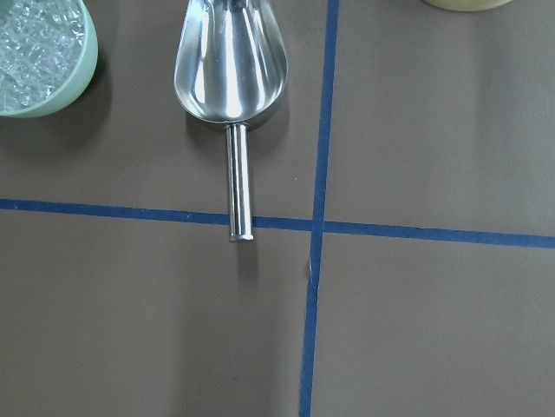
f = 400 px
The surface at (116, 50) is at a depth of 39 centimeters.
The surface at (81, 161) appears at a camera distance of 38 centimeters.
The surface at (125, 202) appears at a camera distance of 38 centimeters.
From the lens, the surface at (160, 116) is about 38 centimeters away.
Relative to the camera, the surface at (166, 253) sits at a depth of 37 centimeters.
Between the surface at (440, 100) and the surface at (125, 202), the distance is 30 centimeters.
